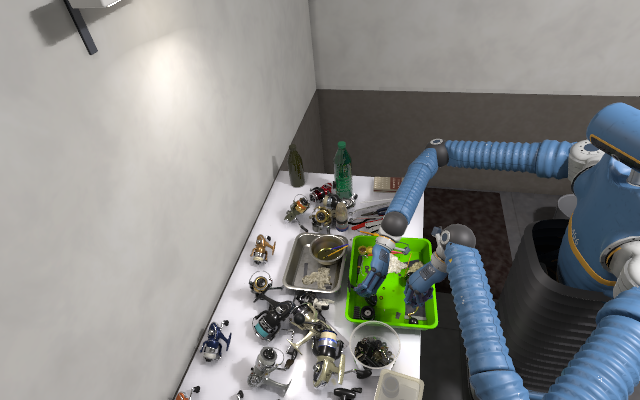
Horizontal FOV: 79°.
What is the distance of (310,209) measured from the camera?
1662 mm

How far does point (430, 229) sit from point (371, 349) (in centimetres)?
150.3

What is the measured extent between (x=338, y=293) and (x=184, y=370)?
0.537 m

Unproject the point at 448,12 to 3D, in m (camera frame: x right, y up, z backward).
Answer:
(0.682, 0.995, -2.063)

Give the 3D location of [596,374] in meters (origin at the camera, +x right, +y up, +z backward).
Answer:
(0.540, -0.341, -0.759)

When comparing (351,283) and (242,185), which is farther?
(242,185)

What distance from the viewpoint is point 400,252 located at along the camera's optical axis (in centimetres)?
143.3

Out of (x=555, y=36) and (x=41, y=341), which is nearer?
(x=41, y=341)

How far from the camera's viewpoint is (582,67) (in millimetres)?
2106

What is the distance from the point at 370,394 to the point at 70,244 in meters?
0.840

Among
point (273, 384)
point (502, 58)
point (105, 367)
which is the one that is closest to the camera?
point (105, 367)

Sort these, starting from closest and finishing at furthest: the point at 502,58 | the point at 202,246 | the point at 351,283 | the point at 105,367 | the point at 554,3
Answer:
1. the point at 105,367
2. the point at 202,246
3. the point at 351,283
4. the point at 554,3
5. the point at 502,58

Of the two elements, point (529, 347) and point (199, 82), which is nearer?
point (199, 82)

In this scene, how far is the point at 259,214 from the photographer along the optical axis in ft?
5.506

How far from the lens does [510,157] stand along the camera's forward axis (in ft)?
4.552

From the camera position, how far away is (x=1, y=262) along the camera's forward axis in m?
0.607

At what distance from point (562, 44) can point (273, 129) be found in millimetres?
1597

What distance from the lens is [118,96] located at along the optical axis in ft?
2.696

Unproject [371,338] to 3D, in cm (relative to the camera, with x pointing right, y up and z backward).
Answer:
(15.9, -42.7, -119.7)

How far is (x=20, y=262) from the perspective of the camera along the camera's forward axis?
63.8cm

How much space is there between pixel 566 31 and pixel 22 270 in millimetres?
2440

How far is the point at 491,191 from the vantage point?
2751 millimetres

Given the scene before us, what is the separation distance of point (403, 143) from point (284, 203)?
4.127 ft
